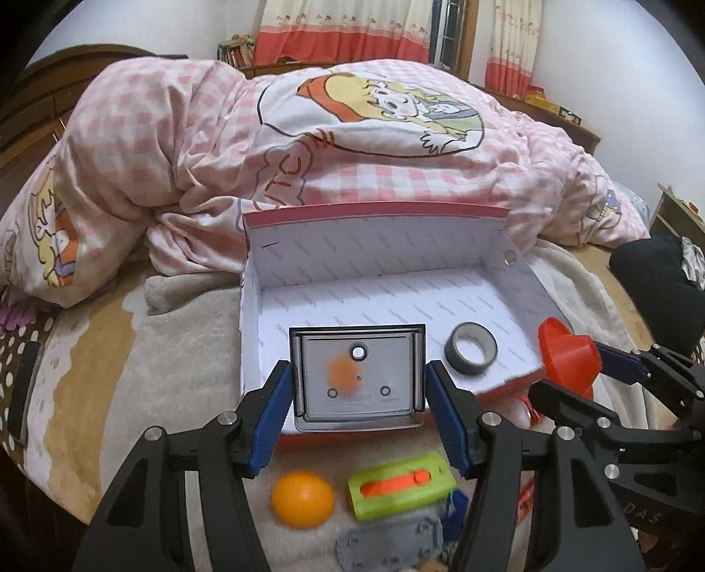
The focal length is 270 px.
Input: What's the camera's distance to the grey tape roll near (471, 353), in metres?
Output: 0.231 m
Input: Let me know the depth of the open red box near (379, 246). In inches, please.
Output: 10.4 in
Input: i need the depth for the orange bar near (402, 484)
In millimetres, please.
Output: 143 mm
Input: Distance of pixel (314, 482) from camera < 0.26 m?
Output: yes
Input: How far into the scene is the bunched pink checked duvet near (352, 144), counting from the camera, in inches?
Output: 10.1 in
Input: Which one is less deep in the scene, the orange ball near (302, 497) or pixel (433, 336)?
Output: the orange ball near (302, 497)
